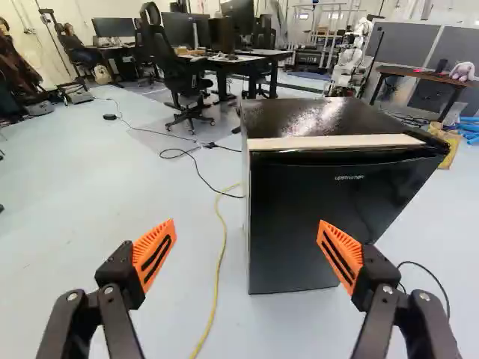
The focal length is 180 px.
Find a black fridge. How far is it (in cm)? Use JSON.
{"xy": [293, 224], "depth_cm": 52.4}
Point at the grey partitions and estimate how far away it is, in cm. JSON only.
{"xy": [408, 48], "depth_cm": 232.1}
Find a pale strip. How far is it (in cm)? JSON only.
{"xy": [329, 143], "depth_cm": 41.6}
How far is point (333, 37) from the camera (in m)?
4.74
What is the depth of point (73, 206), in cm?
134.7
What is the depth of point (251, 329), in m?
0.77
